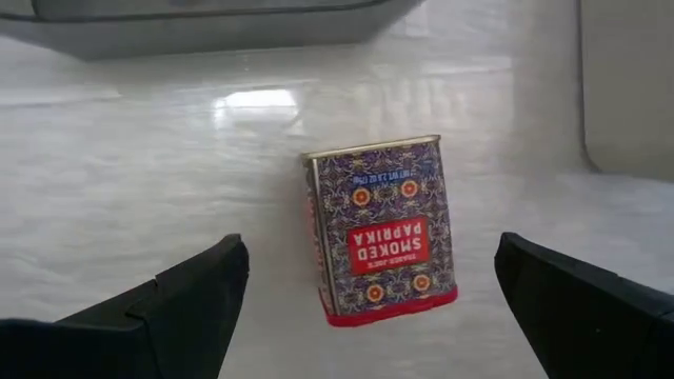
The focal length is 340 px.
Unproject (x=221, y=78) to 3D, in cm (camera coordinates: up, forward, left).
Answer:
(6.1, 17.9, 6.2)

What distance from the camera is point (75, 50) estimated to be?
14.9 cm

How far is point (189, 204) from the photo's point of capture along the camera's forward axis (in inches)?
7.28

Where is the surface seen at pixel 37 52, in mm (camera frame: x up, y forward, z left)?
(66, 159, 142)

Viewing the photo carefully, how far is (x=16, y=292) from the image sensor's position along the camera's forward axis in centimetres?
17.1

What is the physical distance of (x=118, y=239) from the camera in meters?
0.179

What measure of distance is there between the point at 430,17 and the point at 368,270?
0.152 m

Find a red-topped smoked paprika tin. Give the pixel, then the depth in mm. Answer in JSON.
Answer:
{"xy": [384, 230], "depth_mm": 157}

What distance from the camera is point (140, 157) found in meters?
0.176

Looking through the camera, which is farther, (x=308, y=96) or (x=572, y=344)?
(x=308, y=96)

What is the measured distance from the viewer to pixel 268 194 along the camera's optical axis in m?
0.194

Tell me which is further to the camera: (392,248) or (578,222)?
(578,222)

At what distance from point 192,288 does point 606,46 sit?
0.885 feet

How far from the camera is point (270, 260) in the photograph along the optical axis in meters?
0.200

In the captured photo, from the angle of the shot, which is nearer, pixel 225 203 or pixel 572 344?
pixel 572 344

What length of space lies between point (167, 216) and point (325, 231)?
0.092 m

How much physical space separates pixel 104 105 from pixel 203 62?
0.174 feet

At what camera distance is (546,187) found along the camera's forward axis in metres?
0.240
